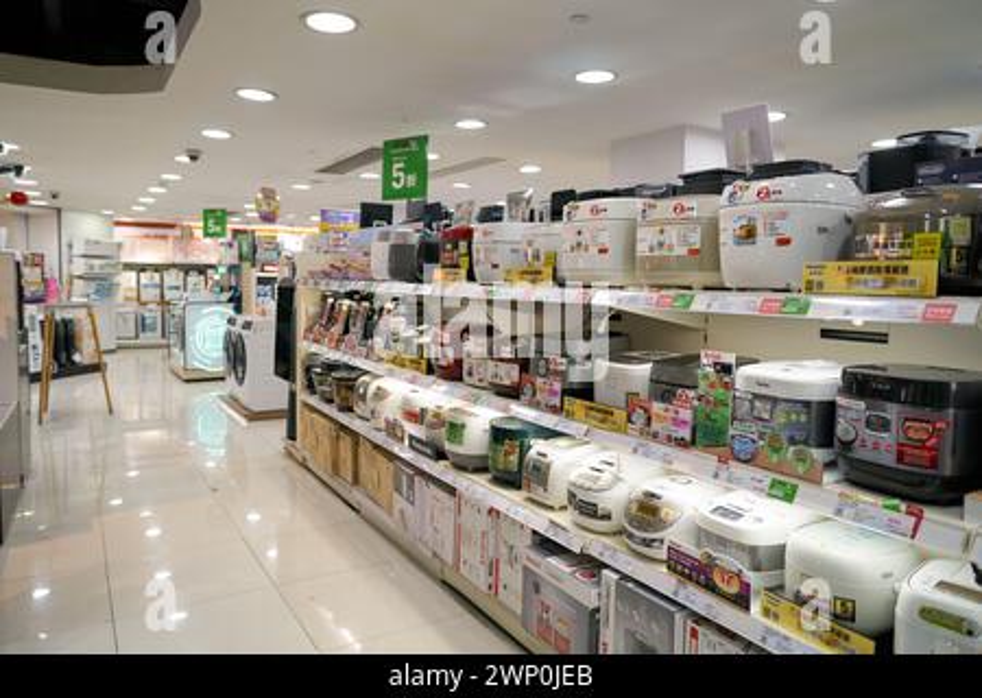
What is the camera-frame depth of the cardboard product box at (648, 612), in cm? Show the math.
Edge pixels: (598, 616), (688, 616)
True size across the view: about 26.6 cm
Size in pixels = 688 - 598 = 90 px
Focal length: about 680 px
Depth = focal length * true size / size in pixels = 680 * 26.6 / 90 = 201.0 cm
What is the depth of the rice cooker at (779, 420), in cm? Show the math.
Edge pixels: (802, 359), (802, 479)
True size across the view: about 28.2 cm
Size in pixels = 479 - 359 = 120 px
Depth = focal length * true size / size in pixels = 680 * 28.2 / 120 = 159.8 cm
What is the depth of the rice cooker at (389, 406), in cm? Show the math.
Edge pixels: (381, 377), (381, 430)
True size across the view: about 29.8 cm
Size in pixels = 430 - 377 = 53 px
Depth = focal length * true size / size in pixels = 680 * 29.8 / 53 = 382.3 cm
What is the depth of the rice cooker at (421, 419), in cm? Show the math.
Edge pixels: (422, 392), (422, 439)
True size across the view: about 24.2 cm
Size in pixels = 439 - 392 = 47 px
Depth = focal length * true size / size in pixels = 680 * 24.2 / 47 = 350.1 cm
